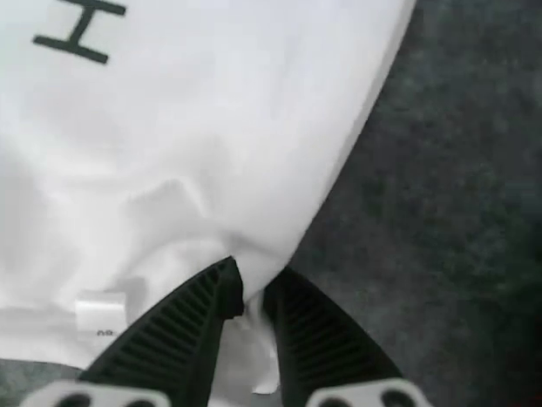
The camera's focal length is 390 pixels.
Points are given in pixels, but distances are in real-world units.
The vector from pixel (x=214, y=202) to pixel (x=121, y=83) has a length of 0.04 meters.
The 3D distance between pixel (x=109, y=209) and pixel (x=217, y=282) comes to 0.04 meters.
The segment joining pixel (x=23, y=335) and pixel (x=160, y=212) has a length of 0.06 meters.
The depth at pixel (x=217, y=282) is 0.11 meters.
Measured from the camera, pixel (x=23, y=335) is 0.12 meters away.
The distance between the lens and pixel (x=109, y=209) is 0.12 meters.
